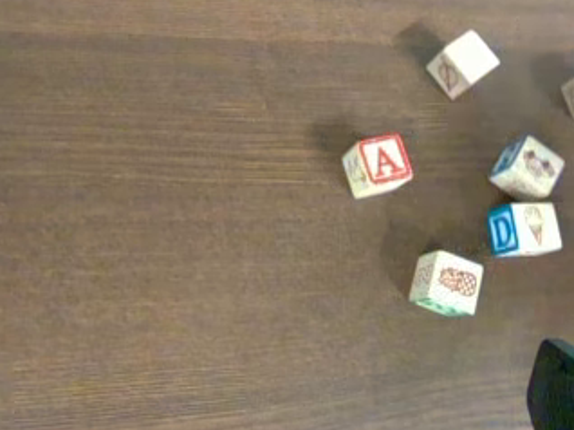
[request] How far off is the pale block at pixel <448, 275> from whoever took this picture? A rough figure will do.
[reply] 35 centimeters
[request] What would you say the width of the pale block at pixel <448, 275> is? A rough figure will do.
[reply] 4 centimeters
